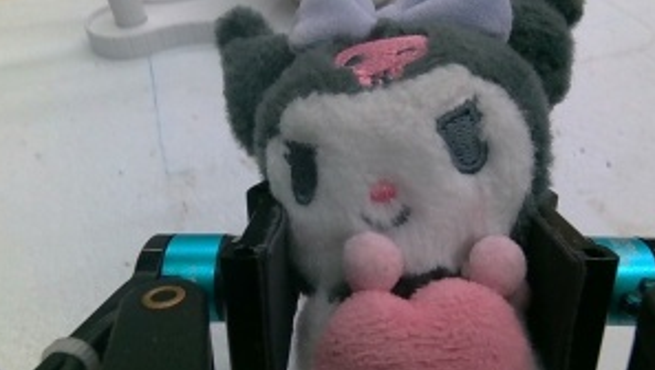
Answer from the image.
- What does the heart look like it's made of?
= The heart seems to be made of soft, fuzzy plush fabric.
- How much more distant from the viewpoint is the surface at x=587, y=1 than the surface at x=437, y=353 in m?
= 0.30
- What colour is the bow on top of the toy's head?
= Pale lavender
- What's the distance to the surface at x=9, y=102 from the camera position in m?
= 0.28
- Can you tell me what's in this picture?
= A dark grey and white plush character with a pink heart is held between two black gripper jaws above a white surface.
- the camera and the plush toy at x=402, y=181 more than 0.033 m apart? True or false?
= true
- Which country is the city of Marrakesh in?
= Marrakesh is in Morocco.
